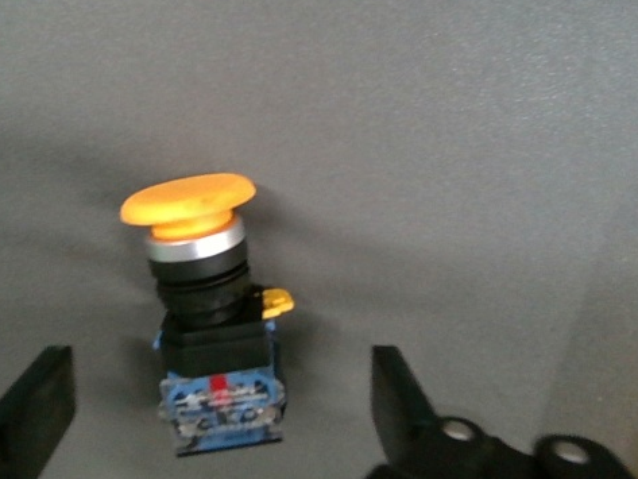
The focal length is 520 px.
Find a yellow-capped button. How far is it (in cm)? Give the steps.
Location: (190, 207)
Endpoints: (124, 221), (254, 195)
Size in pixels = √((254 - 124)² + (221 - 195)²) = 133 px
True size ≈ 3.8 cm
Distance = focal length · true size / size in pixels = 520 · 3.8 / 133 = 14.9 cm
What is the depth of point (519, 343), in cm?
18.0
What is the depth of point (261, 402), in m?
0.155
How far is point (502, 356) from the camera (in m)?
0.180
